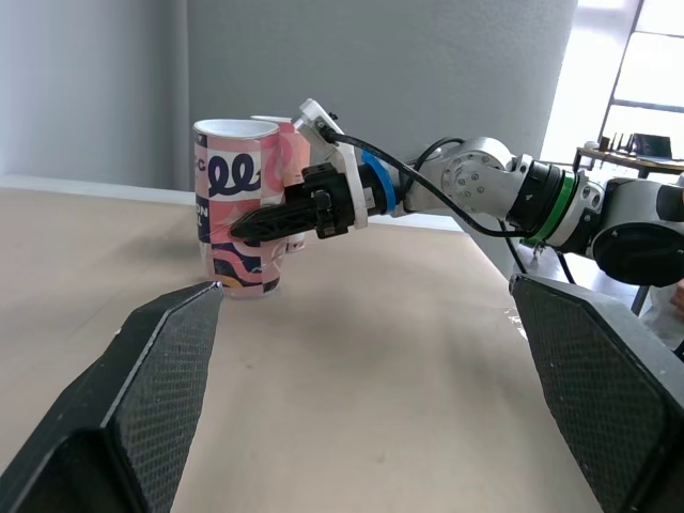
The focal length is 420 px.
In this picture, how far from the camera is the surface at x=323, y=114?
33.7 cm
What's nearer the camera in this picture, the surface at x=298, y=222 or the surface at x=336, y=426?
the surface at x=336, y=426
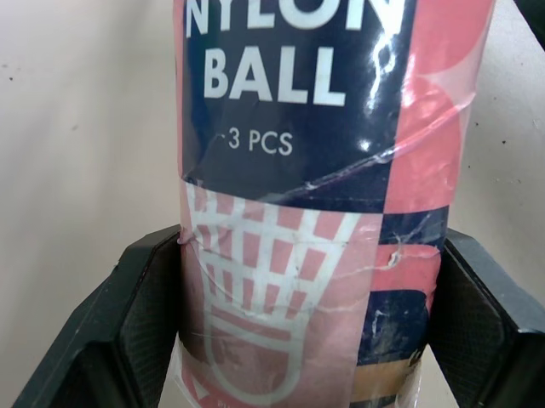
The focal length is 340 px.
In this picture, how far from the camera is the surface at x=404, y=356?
6.8 cm
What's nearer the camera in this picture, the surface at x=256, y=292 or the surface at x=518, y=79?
the surface at x=256, y=292
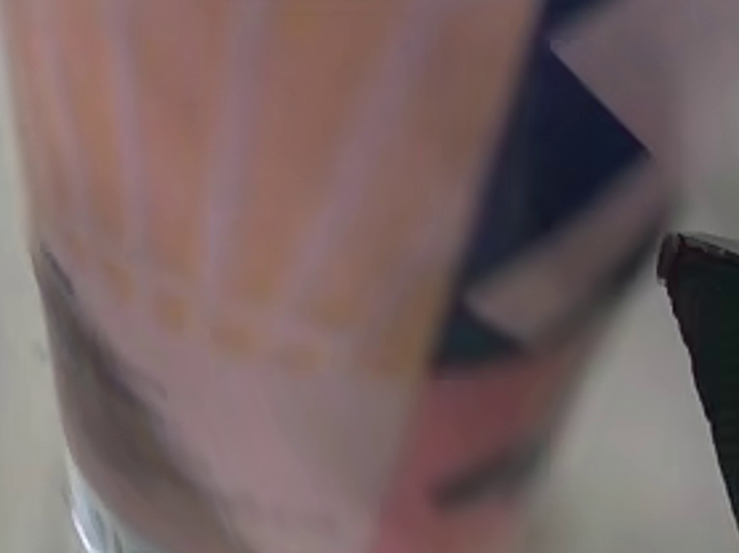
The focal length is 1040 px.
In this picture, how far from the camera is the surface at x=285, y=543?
9.5 cm
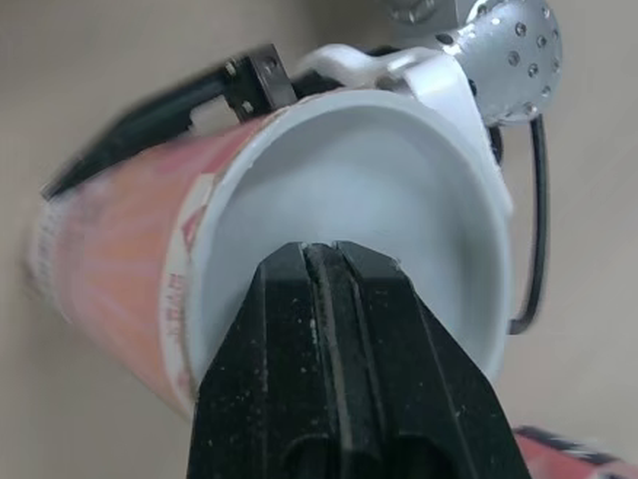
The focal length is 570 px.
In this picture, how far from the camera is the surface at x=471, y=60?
20.8 cm
